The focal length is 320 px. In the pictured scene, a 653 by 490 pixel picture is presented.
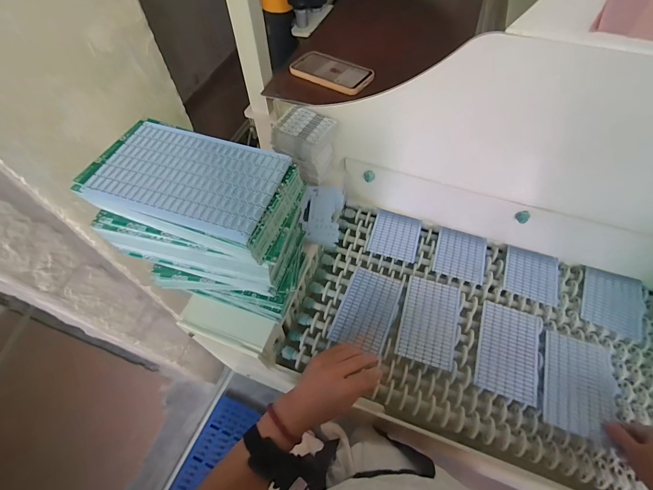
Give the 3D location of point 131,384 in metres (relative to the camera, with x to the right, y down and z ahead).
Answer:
(-1.149, 0.822, 1.896)

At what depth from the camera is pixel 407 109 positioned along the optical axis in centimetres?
76.2

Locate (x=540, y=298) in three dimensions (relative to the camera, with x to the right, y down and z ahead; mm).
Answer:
(421, 105, 632)

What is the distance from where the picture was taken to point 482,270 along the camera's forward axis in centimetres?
67.1

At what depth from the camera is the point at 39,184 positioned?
0.477 meters

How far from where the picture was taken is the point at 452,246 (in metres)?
0.699

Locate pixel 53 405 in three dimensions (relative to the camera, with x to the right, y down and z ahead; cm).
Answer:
(-142.9, 84.2, 168.7)

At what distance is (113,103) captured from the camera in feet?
1.807

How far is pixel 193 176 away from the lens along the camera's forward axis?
301mm

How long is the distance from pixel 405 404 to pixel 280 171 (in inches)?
17.93

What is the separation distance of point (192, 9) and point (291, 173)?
245.1cm

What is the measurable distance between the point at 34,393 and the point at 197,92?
2.152m

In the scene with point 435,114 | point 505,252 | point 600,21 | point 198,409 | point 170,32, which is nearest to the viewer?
point 600,21

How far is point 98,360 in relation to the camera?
184.9 cm

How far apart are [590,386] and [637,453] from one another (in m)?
0.107

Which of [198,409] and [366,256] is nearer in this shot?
[366,256]

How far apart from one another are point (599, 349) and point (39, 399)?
2.312 metres

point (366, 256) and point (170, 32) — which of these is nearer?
point (366, 256)

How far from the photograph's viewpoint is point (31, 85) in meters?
0.442

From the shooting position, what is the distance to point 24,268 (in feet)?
1.660

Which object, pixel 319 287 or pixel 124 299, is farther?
pixel 124 299

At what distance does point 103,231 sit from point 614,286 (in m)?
0.860

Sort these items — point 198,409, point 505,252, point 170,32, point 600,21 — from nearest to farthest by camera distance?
point 600,21
point 505,252
point 198,409
point 170,32
